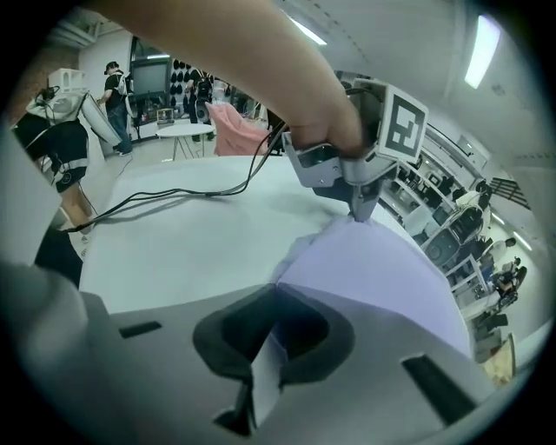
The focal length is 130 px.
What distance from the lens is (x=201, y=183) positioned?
201mm

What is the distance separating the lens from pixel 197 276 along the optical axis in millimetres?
108

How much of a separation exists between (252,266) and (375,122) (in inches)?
7.54

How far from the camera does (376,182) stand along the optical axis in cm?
13.6

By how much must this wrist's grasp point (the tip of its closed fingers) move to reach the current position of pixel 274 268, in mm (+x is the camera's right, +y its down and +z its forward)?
(5, -3, 29)

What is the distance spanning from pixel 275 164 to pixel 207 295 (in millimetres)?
313

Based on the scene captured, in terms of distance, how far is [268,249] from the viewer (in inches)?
5.93

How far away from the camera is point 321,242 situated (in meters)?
0.163

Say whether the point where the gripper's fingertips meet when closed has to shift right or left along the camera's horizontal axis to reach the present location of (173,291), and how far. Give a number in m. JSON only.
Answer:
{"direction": "left", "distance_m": 0.086}

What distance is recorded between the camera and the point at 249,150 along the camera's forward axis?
1.321 m

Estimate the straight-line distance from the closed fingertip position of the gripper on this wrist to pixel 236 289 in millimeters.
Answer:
33

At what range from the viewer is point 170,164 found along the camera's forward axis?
0.716 ft

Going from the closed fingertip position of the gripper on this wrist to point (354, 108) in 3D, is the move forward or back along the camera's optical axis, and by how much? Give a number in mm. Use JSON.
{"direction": "back", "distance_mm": 21}

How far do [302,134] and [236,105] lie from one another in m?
4.498

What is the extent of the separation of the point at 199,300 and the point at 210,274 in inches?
1.04

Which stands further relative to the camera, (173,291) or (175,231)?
(175,231)

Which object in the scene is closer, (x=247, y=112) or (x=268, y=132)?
(x=268, y=132)

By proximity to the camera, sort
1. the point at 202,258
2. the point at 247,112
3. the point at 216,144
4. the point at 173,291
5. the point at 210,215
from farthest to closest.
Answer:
the point at 247,112
the point at 216,144
the point at 210,215
the point at 202,258
the point at 173,291

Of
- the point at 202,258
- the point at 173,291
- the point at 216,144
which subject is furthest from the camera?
the point at 216,144

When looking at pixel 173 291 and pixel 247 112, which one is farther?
pixel 247 112

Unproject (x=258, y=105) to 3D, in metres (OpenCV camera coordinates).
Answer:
(-0.558, -3.520, 3.196)

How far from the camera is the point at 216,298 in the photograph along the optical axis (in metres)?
0.105

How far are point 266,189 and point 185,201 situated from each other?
134 millimetres

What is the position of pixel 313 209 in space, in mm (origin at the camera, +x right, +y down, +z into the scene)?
(64, -21, 225)

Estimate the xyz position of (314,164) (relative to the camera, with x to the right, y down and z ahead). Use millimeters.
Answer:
(40, -61, 131)

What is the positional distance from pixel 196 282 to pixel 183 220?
3.22 inches

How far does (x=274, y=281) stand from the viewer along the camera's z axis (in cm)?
12.5
